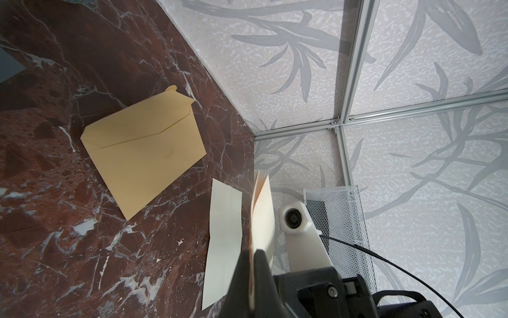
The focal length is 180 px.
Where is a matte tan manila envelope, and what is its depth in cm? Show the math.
Pixel: (143, 145)
Endpoints: (129, 106), (172, 182)
Size in pixels = √((172 - 129)² + (182 - 106)²) = 87 px
Real size ≈ 13.6 cm
Depth = focal length · real size / size in pixels = 180 · 13.6 / 87 = 28.1 cm
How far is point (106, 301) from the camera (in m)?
0.207
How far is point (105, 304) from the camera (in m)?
0.206
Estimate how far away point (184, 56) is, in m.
0.393
